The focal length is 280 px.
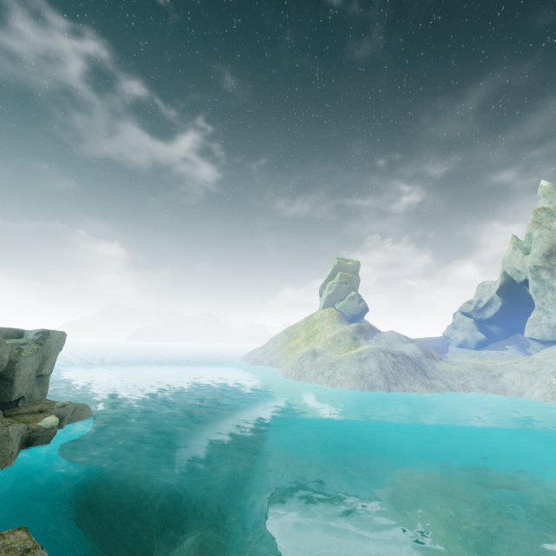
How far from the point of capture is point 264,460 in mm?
23859

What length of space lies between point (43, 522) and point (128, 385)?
4739 cm

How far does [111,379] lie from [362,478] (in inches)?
2782

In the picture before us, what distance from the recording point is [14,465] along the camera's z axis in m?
11.2

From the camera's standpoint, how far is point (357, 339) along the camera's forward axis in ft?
135

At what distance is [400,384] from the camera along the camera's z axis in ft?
101

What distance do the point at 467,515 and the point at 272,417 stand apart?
19275 millimetres

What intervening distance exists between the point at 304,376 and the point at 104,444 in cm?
2734

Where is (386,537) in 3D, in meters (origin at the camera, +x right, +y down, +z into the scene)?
(6.73, 16.13, 17.30)

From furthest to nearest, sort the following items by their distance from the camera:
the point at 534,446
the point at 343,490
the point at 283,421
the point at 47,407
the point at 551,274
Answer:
the point at 551,274 > the point at 283,421 > the point at 534,446 > the point at 343,490 > the point at 47,407

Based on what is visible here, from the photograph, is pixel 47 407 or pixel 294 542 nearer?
pixel 47 407

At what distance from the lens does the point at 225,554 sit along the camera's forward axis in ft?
51.4

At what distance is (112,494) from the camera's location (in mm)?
18547

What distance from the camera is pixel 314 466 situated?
71.3 feet

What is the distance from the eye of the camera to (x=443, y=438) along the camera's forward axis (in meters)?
23.3

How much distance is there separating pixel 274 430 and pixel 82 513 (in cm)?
1649

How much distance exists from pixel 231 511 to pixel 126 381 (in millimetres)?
44014

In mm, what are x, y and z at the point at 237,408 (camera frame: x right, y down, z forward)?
(-5531, 17901, 38062)

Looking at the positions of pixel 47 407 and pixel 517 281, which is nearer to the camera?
pixel 47 407

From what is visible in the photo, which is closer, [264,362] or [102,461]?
[102,461]

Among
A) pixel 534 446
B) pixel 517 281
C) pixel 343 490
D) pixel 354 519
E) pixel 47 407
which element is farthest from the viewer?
pixel 517 281

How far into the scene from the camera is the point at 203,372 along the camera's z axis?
2426 inches

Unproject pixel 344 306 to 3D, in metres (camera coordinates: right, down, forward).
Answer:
(14.62, 6.21, 61.16)
